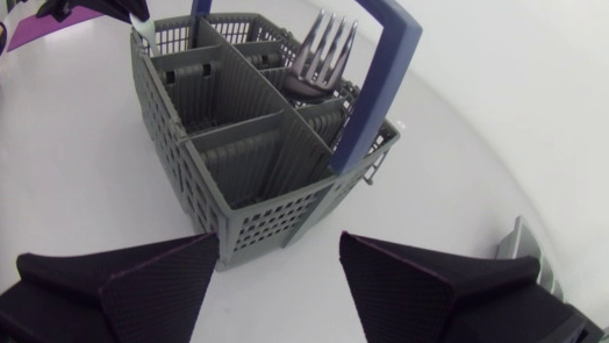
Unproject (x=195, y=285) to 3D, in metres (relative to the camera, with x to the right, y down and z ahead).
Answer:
(-0.040, 0.043, 0.086)

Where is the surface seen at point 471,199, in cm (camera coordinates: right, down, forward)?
(29.0, 4.8, 39.1)

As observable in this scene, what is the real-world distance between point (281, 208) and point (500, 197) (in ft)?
1.71

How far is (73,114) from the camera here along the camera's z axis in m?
0.23

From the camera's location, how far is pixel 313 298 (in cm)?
21.6

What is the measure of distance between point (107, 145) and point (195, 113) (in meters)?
0.11

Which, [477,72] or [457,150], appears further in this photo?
[477,72]

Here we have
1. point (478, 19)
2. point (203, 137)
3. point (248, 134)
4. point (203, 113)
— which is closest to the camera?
point (203, 137)

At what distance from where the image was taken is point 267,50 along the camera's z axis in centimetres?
25.2

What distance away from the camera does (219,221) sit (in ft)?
0.41

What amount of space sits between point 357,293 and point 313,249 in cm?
15.6

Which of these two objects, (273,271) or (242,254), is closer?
(242,254)

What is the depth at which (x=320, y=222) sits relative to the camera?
0.27 metres

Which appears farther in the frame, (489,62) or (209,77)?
(489,62)

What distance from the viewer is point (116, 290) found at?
0.141 feet

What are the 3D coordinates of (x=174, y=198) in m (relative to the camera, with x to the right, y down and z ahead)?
(-0.121, 0.026, 0.227)

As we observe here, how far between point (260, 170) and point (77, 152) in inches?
8.44

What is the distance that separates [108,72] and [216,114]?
0.22 metres

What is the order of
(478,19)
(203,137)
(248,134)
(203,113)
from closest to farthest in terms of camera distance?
(203,137) < (248,134) < (203,113) < (478,19)

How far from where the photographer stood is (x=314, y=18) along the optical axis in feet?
2.20

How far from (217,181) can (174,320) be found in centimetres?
11.9

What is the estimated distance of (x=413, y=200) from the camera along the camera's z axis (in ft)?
1.10

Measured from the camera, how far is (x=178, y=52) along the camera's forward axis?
0.19 metres
